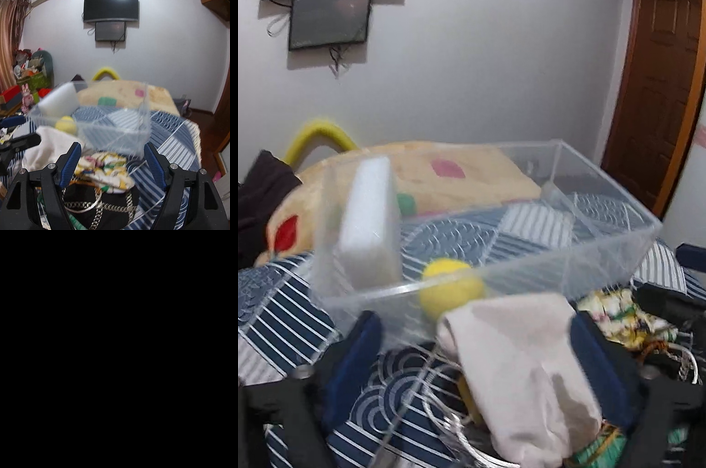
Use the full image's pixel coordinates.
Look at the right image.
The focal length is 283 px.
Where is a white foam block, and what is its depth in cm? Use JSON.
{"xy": [369, 228], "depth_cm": 15.7}
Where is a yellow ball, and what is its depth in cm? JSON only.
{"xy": [450, 288], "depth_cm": 15.1}
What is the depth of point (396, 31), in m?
1.097
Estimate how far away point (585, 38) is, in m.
1.538
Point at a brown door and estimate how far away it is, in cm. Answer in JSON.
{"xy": [659, 81], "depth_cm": 148.5}
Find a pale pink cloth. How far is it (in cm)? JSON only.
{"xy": [521, 375], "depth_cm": 11.7}
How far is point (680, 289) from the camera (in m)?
0.245
